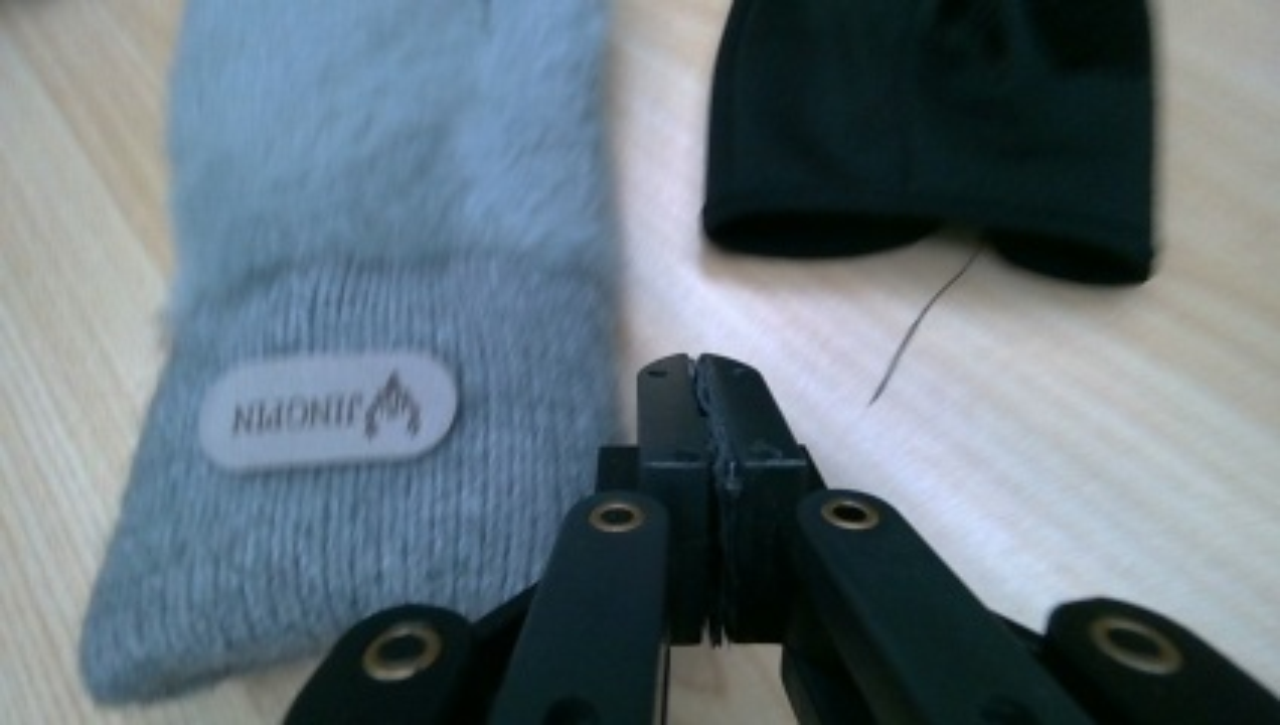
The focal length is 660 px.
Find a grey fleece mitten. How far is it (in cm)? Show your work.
Location: (393, 318)
Endpoints: (173, 350), (611, 350)
Apparent size = 611 - 173 = 438 px
True size ≈ 9.3 cm
Depth = focal length * true size / apparent size = 660 * 9.3 / 438 = 14.0 cm
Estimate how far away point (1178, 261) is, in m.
0.140
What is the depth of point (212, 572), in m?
0.114
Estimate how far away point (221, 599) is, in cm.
11.2
